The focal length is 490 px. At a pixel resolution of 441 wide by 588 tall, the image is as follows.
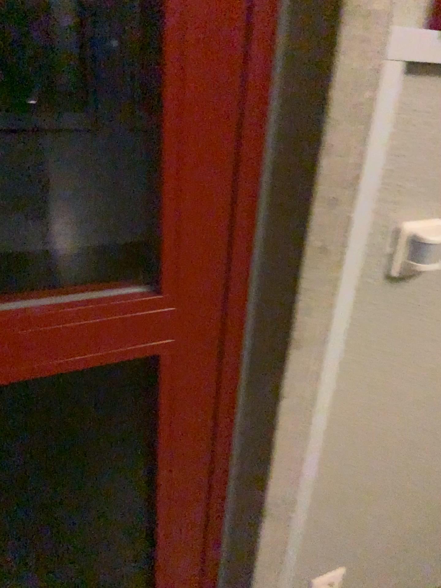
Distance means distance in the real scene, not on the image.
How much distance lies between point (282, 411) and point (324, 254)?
250 millimetres

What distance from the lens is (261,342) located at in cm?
71

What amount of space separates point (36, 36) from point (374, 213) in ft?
8.94

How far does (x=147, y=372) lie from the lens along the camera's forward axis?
7.11ft

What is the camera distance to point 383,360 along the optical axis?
2.68 ft

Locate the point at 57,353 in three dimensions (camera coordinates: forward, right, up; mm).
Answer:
(606, -201, -82)

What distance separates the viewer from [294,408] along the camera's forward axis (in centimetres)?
73

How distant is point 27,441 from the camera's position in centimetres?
185

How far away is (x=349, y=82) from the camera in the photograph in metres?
0.52

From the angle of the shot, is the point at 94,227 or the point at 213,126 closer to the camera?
the point at 213,126

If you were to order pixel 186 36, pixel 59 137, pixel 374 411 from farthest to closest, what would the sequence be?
pixel 59 137 > pixel 374 411 > pixel 186 36

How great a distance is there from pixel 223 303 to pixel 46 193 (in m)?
2.77

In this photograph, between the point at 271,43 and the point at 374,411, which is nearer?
the point at 271,43

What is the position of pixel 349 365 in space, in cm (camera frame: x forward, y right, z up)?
(78, 21, -12)

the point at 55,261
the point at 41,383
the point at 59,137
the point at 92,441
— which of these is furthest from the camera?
the point at 55,261

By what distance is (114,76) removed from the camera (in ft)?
9.80

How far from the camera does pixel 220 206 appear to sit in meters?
0.61

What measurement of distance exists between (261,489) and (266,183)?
0.51m

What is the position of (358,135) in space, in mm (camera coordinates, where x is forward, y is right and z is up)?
(560, 159, 174)

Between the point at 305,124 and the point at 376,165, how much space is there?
4.4 inches

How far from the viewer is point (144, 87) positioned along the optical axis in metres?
3.06

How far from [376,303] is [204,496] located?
1.46ft

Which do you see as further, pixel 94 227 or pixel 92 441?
pixel 94 227
